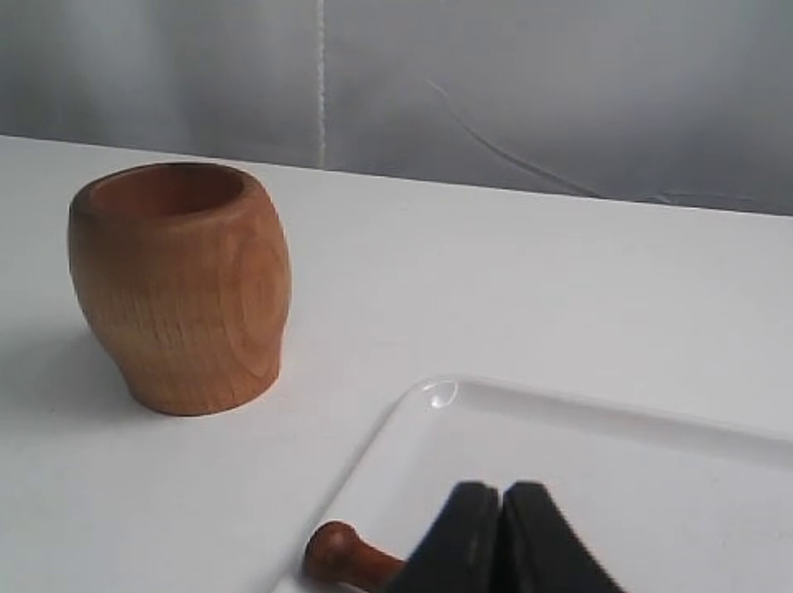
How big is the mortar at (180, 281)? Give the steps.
Actual span: about 13.8 cm
Edge pixels: (166, 164), (198, 415)
Span in the image = sqrt((198 - 166)^2 + (415 - 164)^2) = 253 px
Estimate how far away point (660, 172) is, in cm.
81.2
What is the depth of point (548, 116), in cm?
80.0
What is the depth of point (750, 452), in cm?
42.1
